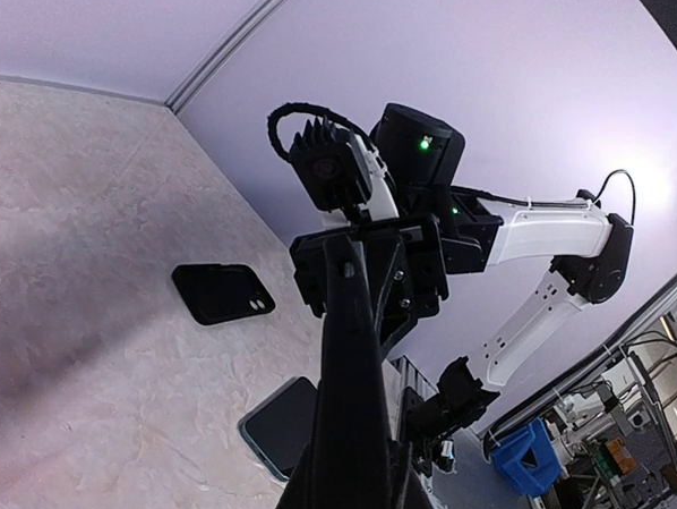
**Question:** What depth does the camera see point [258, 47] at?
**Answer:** 74.9cm

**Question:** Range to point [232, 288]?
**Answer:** 48.9cm

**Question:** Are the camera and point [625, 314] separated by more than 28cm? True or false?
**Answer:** True

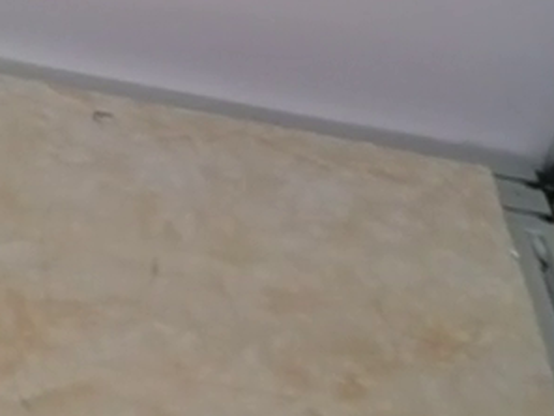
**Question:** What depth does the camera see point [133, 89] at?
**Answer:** 50.4cm

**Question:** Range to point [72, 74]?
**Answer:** 50.2cm

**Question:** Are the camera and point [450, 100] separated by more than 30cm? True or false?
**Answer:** True

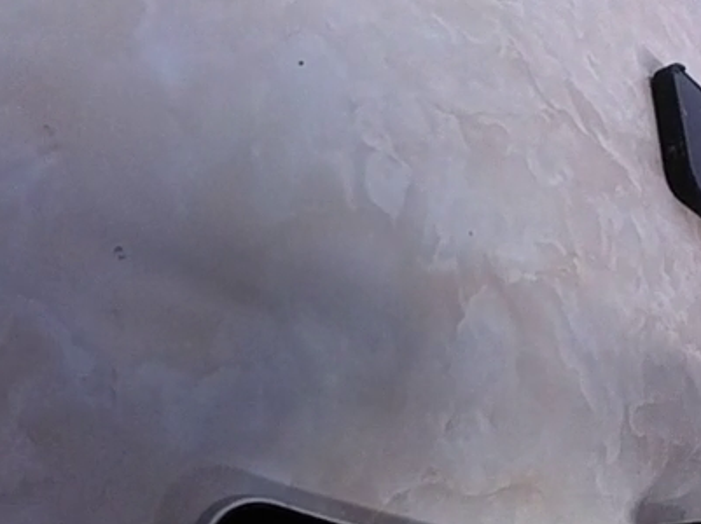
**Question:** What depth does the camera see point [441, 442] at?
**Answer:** 14.6cm

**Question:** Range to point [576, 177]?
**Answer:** 20.7cm

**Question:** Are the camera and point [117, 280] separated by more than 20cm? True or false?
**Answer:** False

